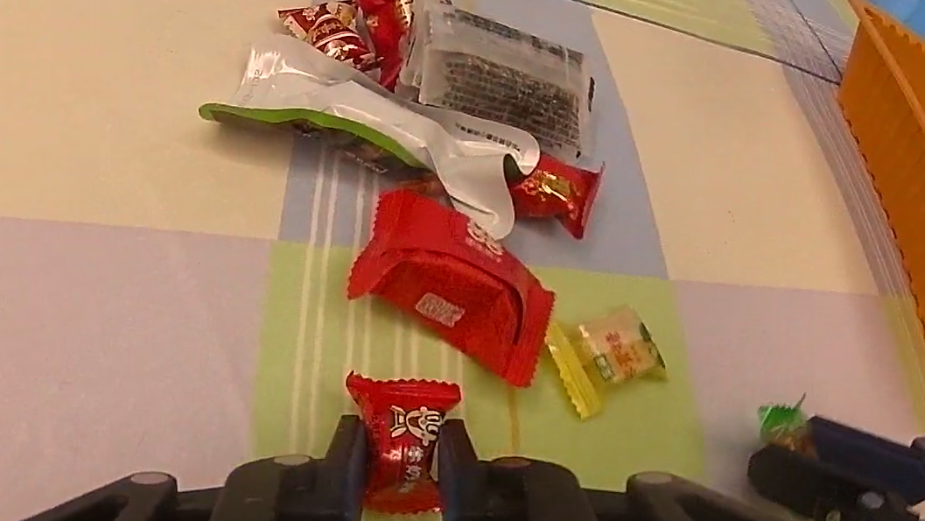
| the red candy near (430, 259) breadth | 34 mm |
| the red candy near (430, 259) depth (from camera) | 188 mm |
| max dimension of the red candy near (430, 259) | 62 mm |
